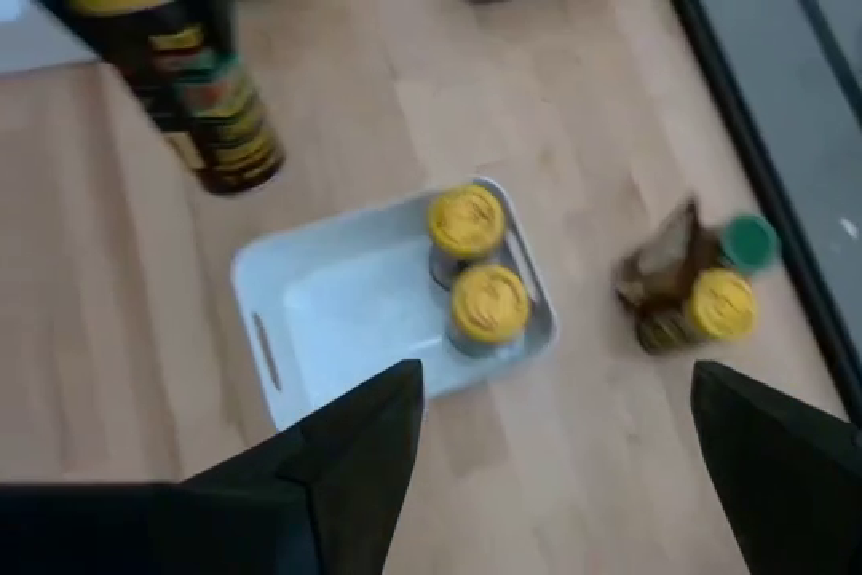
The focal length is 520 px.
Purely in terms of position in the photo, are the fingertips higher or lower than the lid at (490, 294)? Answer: Lower
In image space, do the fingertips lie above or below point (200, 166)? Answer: Below
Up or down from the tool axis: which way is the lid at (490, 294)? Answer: down
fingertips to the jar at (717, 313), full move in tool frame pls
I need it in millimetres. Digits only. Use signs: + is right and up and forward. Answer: 128, -79, 222
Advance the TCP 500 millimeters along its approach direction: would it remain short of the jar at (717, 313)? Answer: No
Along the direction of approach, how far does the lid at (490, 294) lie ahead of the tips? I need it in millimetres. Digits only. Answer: 207
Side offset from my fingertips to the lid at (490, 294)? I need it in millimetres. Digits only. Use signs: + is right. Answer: -23
